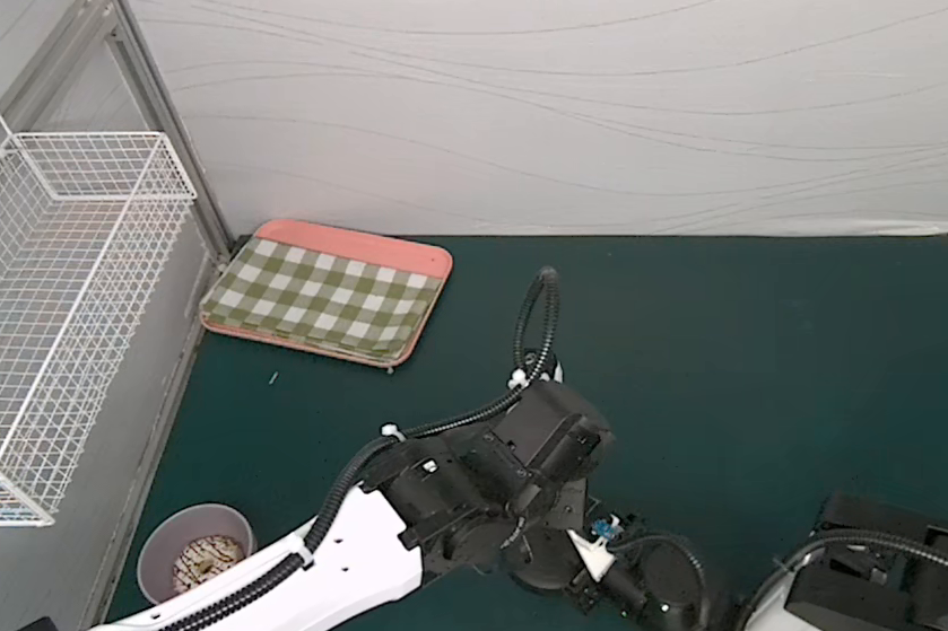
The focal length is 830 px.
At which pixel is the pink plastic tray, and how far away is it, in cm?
(325, 240), 123.2 cm
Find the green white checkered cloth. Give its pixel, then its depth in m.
(299, 296), 1.162 m
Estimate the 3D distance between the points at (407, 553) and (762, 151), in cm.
86.4
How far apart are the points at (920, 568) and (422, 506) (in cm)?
32.7
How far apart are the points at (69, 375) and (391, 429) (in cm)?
26.5
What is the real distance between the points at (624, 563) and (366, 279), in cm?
59.5
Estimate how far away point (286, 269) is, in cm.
119.8
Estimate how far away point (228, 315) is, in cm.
113.4
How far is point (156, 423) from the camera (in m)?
1.098
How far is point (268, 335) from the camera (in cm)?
111.7
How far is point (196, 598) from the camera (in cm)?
45.2
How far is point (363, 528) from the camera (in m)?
0.498
